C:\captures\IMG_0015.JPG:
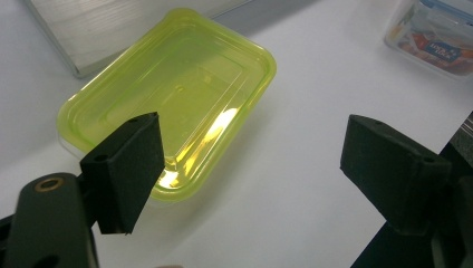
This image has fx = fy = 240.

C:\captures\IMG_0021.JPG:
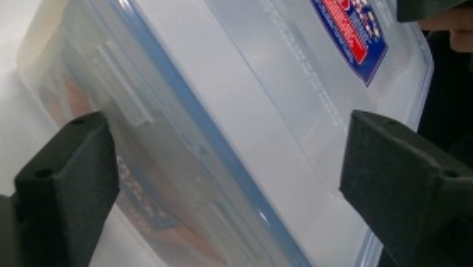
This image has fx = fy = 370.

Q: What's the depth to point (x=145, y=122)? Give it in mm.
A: approximately 86 millimetres
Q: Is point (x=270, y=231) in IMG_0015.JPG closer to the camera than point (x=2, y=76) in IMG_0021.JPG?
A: no
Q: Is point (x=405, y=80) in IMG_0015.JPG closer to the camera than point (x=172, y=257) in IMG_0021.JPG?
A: no
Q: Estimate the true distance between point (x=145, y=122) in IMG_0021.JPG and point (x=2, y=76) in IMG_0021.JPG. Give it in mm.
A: approximately 72 millimetres
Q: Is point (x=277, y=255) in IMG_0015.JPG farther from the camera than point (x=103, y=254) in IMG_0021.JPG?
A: yes
